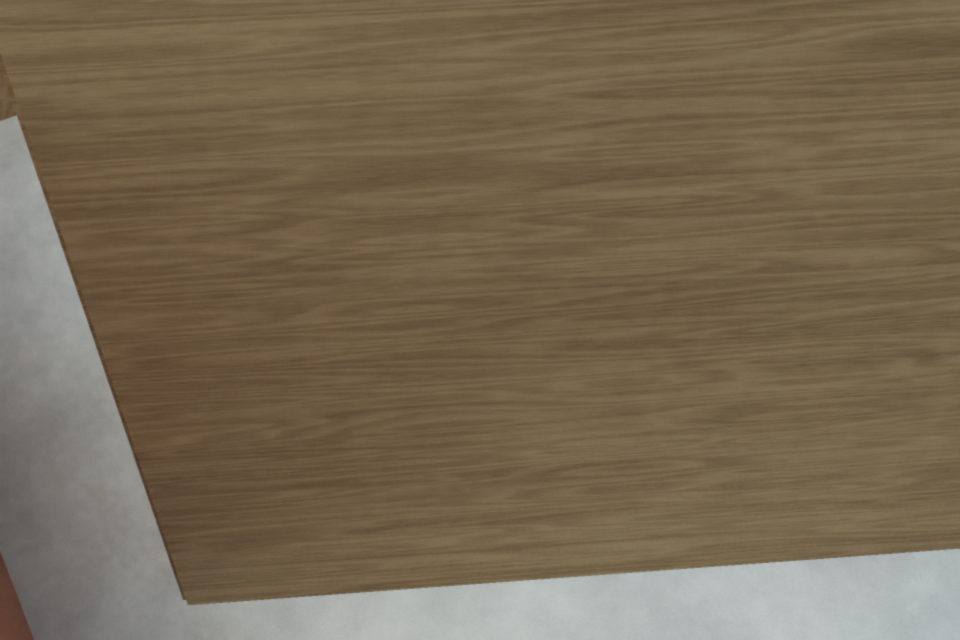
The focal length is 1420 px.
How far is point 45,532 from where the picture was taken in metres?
0.820

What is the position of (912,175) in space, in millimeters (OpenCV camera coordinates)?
(172, -58, 565)

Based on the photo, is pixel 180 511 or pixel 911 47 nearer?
pixel 911 47

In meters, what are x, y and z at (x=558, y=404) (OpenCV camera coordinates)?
(0.037, 0.040, 0.669)

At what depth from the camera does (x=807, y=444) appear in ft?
2.342

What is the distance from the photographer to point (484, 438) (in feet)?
2.250

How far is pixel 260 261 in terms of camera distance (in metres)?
0.573

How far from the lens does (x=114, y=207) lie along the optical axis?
543 mm

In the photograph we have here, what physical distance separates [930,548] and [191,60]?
0.527 meters

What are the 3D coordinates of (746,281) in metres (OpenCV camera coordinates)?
(0.114, -0.017, 0.609)

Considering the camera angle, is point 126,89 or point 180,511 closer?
point 126,89

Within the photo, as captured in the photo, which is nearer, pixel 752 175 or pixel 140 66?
pixel 140 66

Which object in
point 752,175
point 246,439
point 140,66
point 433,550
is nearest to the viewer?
point 140,66

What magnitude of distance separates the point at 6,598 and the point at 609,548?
1.034ft

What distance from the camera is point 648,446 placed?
703 millimetres

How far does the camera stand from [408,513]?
2.408ft

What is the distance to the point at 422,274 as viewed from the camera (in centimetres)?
58.8

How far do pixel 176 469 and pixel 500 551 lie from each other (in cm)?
18.8

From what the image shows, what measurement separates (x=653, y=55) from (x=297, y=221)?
153mm

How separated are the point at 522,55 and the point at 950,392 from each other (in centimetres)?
31.1

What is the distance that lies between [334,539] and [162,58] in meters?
0.333

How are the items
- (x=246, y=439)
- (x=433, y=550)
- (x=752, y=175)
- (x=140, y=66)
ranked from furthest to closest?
(x=433, y=550) > (x=246, y=439) > (x=752, y=175) > (x=140, y=66)

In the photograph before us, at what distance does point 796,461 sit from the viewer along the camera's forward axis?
725 millimetres
